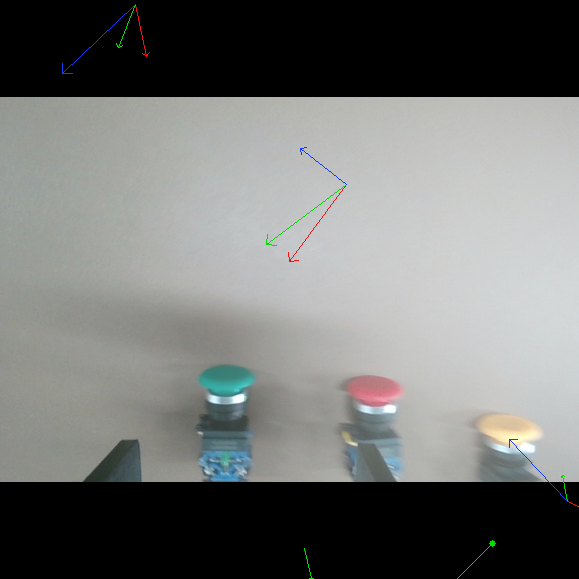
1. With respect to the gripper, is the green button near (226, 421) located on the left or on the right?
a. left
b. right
a
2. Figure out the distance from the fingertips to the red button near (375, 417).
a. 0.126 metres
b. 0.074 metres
a
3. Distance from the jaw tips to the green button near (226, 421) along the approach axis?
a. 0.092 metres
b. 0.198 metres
a
